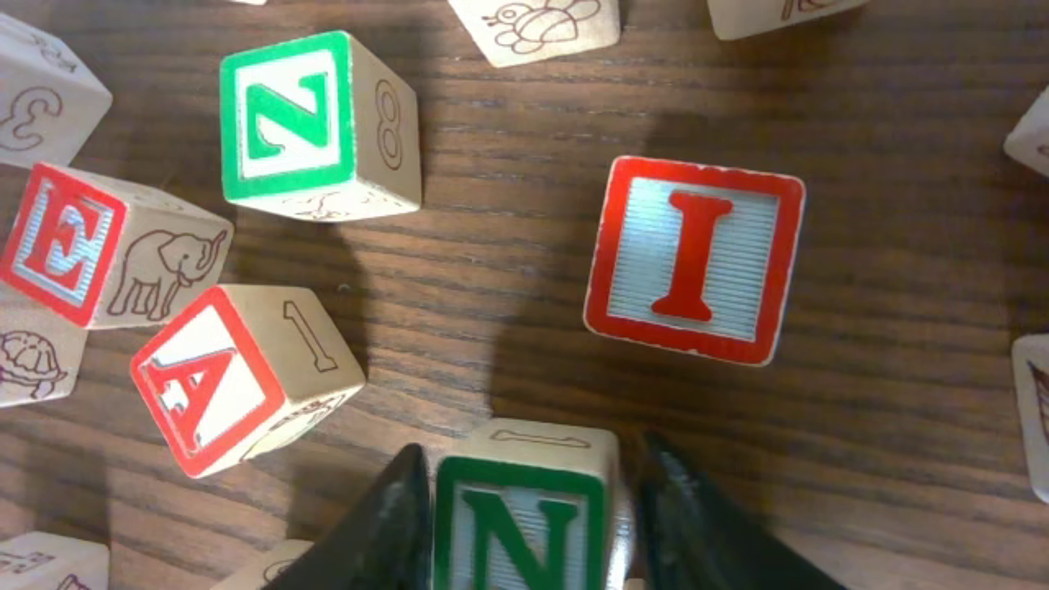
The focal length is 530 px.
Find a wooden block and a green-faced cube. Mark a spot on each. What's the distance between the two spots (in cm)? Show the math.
Wooden block: pixel (700, 222), depth ~ 8.3 cm
Green-faced cube: pixel (318, 105), depth ~ 10.0 cm
Offset in the image plane ~ 7.1 cm
Depth offset = 10.0 - 8.3 = 1.7 cm
Total distance = sqrt(offset in the image plane**2 + depth offset**2) = sqrt(7.1**2 + 1.7**2) = 7.3 cm
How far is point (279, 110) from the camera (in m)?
0.10
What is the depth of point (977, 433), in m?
0.10
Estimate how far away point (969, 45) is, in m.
0.10
